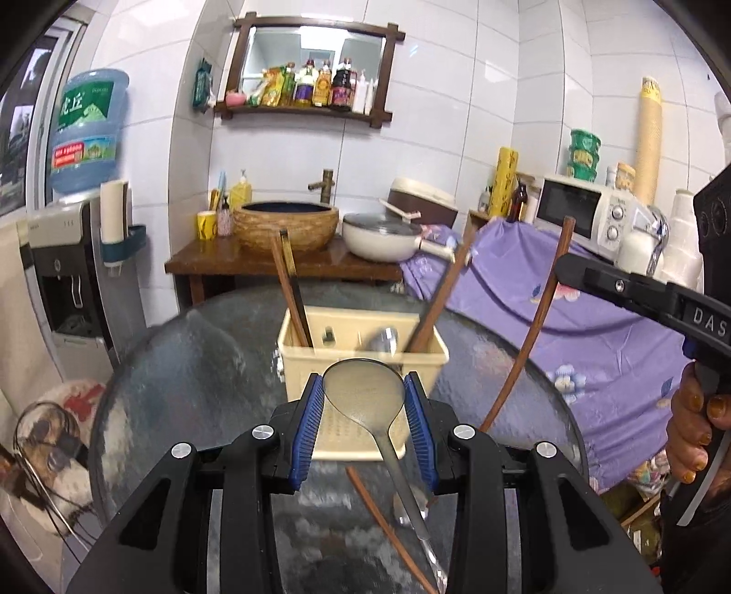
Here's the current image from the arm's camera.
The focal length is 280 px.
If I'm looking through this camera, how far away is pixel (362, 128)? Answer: 107.1 centimeters.
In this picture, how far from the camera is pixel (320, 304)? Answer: 63.3 centimeters.
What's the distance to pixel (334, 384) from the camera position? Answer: 12.5 centimeters.
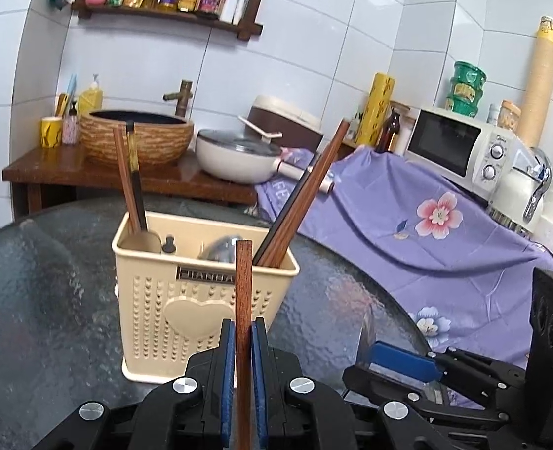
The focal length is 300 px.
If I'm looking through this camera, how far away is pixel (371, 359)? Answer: 19.6 centimeters.
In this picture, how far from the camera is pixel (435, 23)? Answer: 104.8 centimeters.
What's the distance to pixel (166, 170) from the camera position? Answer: 88.1 centimeters.
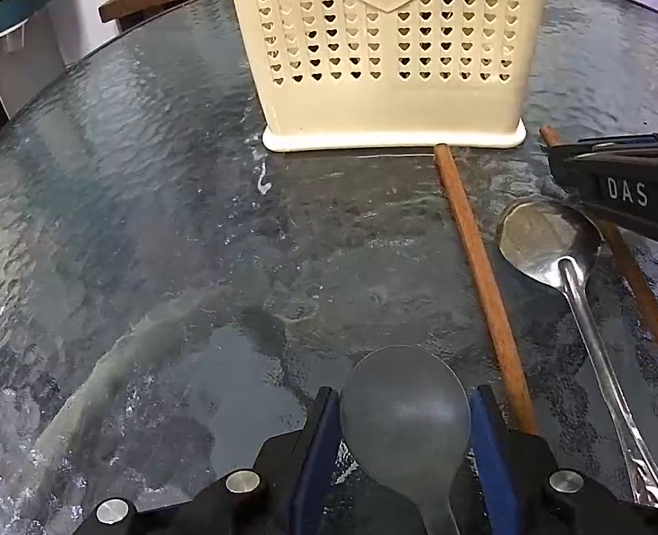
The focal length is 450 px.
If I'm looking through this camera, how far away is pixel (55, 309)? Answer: 17.9 centimeters.
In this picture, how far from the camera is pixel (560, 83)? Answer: 25.0 centimeters.
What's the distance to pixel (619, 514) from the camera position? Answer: 5.7 centimeters.
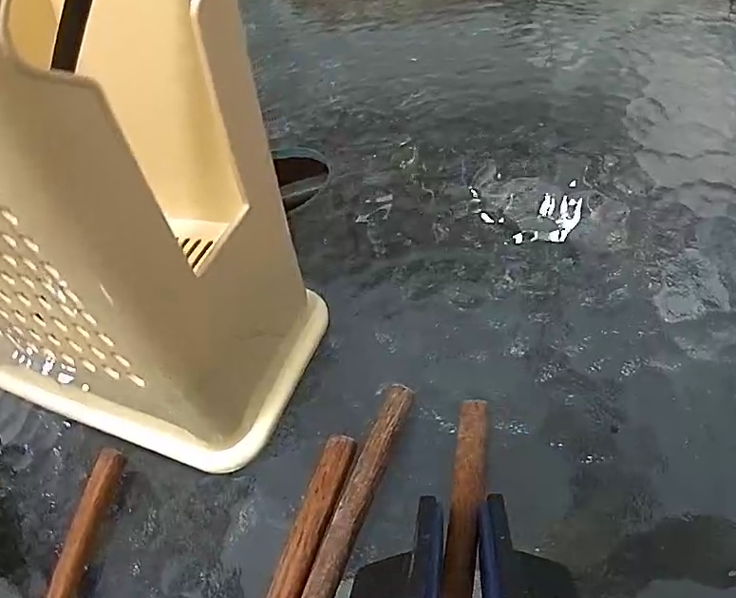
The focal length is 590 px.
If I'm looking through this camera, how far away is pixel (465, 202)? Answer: 20.9 centimeters.
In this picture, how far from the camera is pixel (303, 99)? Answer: 29.4 centimeters.
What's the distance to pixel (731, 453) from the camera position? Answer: 12.4 centimeters.
